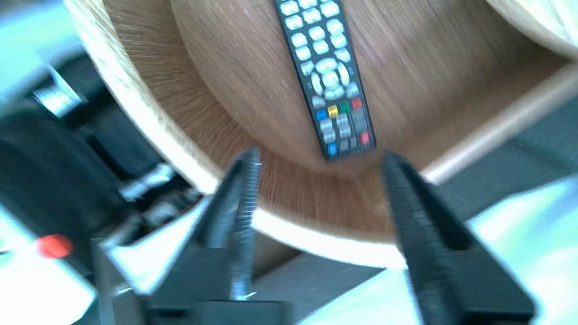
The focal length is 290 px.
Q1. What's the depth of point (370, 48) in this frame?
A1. 24.1 centimeters

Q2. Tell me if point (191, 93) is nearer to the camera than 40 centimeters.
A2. yes

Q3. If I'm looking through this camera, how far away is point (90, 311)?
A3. 24.2 centimeters

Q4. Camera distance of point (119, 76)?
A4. 14.6 centimeters

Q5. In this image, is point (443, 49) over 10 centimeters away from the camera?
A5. yes

